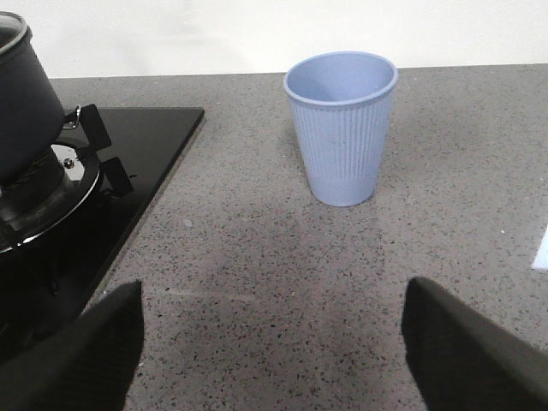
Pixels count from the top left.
In order to align with the pale blue ribbed cup at (339, 92), should the arm translate left or right? Answer: right
Up or down from the gripper's aim in the wrist cam: how far to the pale blue ribbed cup at (339, 92), in centimeters? Answer: up: 3.0 cm
remaining fingertip advance to the pale blue ribbed cup at (339, 92), in centimeters? Answer: 25.4 cm
